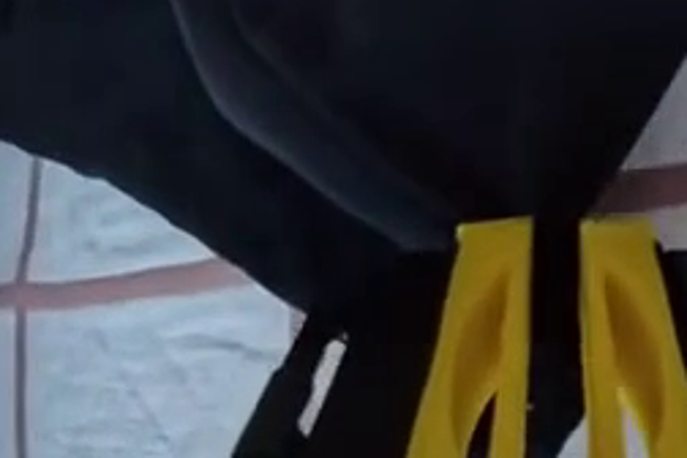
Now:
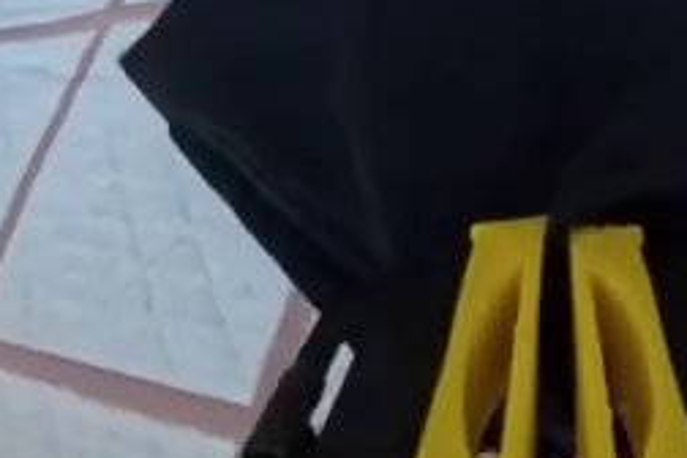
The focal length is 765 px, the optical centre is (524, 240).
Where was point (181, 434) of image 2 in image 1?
out of view
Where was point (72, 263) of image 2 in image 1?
out of view
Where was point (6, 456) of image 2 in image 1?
out of view
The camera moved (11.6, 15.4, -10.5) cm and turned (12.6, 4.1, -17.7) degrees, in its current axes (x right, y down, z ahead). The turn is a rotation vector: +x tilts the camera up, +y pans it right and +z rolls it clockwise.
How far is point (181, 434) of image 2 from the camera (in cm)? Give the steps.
Match in image 1: out of view, so can't triangulate
Estimated depth: about 24.9 cm
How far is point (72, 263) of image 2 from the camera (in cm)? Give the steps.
Match in image 1: out of view, so can't triangulate
Estimated depth: about 30.0 cm
